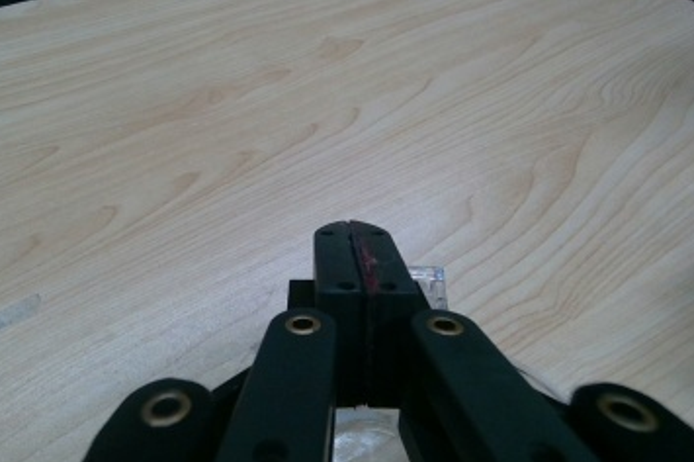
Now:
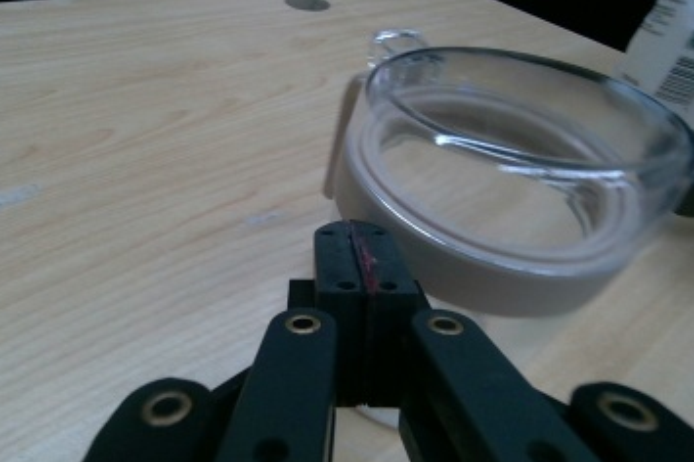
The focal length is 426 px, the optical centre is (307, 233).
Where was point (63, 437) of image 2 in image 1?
out of view
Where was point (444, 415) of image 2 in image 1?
on the gripper
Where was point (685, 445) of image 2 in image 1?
on the gripper
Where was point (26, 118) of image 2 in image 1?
[27, 193]
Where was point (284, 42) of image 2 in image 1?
[314, 48]
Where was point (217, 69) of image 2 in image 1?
[234, 101]
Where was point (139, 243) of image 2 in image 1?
[143, 380]
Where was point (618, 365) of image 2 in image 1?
out of view
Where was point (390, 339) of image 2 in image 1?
on the gripper
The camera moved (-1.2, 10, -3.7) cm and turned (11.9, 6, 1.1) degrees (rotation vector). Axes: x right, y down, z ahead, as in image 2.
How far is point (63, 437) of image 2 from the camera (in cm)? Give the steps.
Same point in image 1: out of view, so can't triangulate
Depth ~ 14.1 cm
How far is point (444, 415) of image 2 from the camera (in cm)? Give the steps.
Same point in image 1: it moves with the camera, so can't triangulate
Depth ~ 5.9 cm
